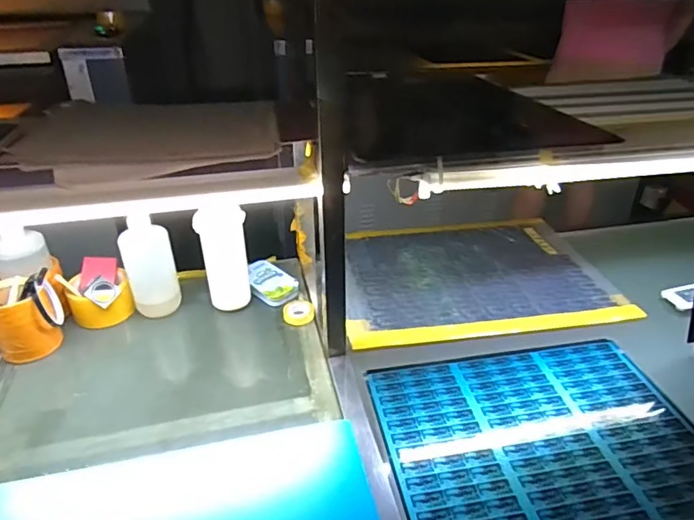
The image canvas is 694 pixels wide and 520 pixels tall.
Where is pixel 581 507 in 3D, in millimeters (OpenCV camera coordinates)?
(253, 268, 550)

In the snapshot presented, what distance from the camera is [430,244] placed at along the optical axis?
1.08 meters

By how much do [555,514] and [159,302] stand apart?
24.47 inches

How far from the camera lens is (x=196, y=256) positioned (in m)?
0.81

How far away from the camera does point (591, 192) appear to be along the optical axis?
188.3 cm

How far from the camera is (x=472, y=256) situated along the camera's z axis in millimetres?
1034

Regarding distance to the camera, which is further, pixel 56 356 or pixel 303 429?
pixel 56 356

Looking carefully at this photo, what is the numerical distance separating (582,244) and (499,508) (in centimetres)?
59.6

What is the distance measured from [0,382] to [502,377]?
0.69m

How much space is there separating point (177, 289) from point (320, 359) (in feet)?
0.89

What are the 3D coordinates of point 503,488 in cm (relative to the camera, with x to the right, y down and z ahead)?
(17.4, 25.4, 56.6)

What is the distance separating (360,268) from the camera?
0.95 m

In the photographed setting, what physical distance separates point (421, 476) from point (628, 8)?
1474 millimetres

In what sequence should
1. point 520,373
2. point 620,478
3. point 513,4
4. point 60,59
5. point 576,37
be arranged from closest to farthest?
1. point 620,478
2. point 520,373
3. point 60,59
4. point 576,37
5. point 513,4

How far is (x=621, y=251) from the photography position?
916 mm

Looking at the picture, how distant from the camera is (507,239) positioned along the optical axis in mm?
1093

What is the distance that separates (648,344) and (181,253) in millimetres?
773

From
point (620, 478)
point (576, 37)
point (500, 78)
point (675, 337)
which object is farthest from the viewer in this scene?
point (500, 78)

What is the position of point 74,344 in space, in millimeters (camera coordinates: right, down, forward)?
(-416, 130, 777)

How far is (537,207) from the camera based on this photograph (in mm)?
1777

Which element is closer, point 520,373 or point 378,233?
point 520,373

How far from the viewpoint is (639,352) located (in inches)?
33.15

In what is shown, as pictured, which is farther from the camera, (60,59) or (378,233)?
(60,59)
